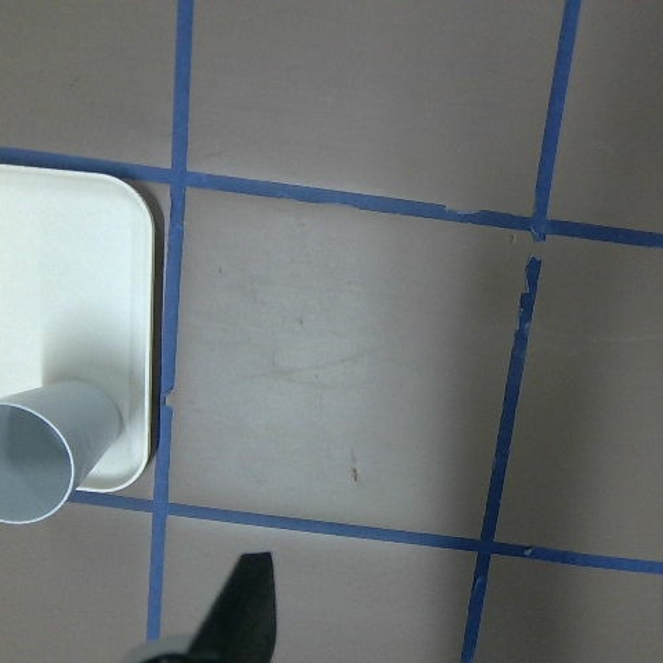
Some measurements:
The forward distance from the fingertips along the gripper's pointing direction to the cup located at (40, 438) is 0.27 meters.
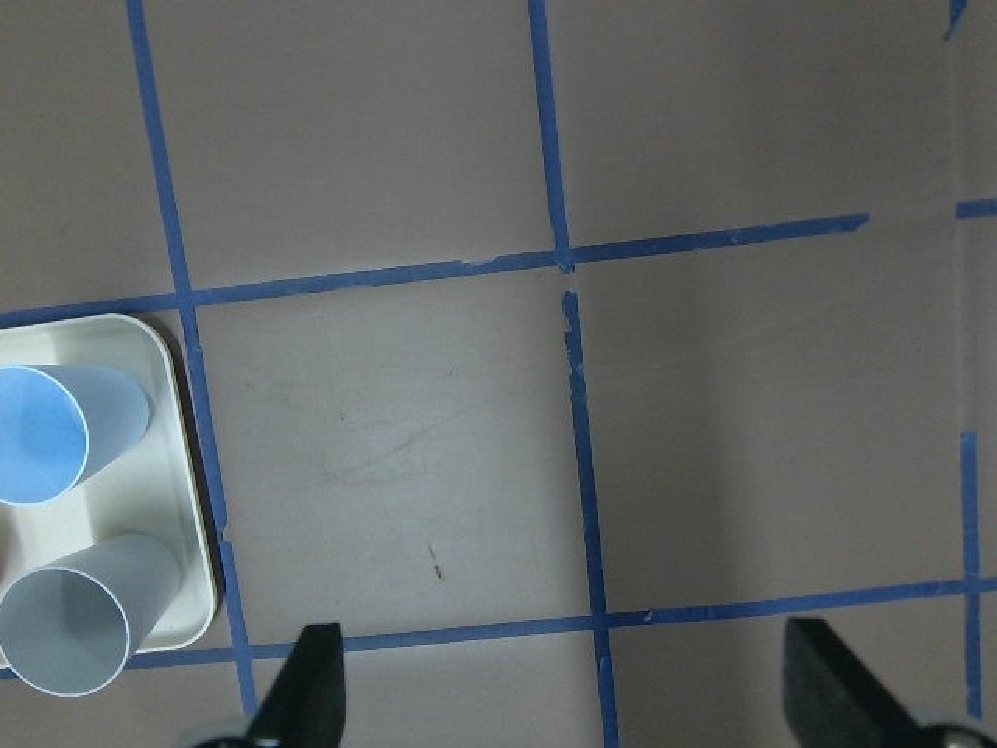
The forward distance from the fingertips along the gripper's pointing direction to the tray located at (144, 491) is 0.30 meters.
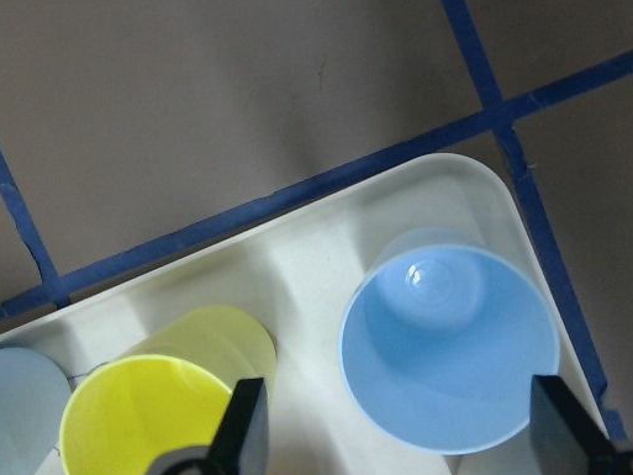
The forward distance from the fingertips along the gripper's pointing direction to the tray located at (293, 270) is 0.12 meters.
